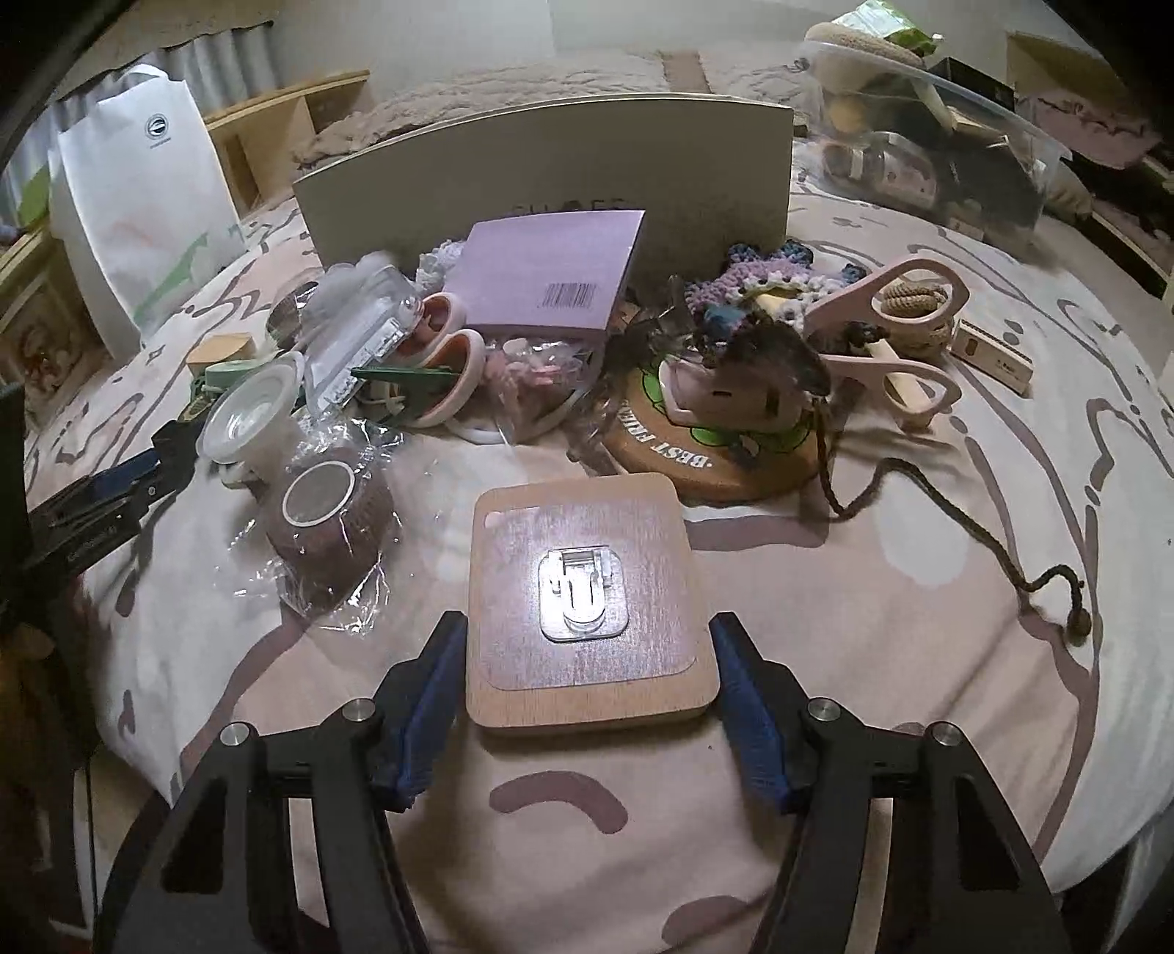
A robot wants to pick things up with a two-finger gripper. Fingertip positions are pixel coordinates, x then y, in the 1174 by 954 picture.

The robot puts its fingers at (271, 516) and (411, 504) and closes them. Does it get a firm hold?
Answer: No

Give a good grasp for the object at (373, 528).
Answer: [[271, 586], [409, 461]]

